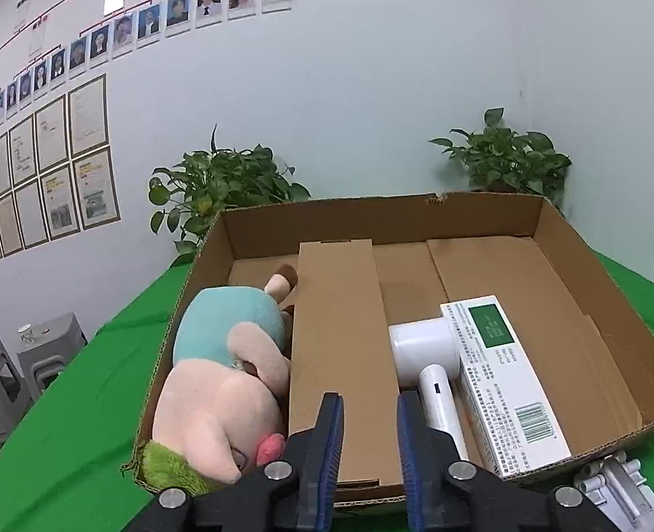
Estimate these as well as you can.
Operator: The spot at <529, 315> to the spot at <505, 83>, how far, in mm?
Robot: Roughly 1116 millimeters.
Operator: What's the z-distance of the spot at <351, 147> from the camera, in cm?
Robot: Roughly 120.2 centimeters.
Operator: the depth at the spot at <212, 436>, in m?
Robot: Roughly 0.190 meters.
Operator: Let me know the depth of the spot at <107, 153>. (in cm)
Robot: Roughly 122.7 centimeters.
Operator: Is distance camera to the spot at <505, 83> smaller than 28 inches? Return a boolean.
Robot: False
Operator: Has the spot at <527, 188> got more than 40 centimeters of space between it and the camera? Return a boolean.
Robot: True
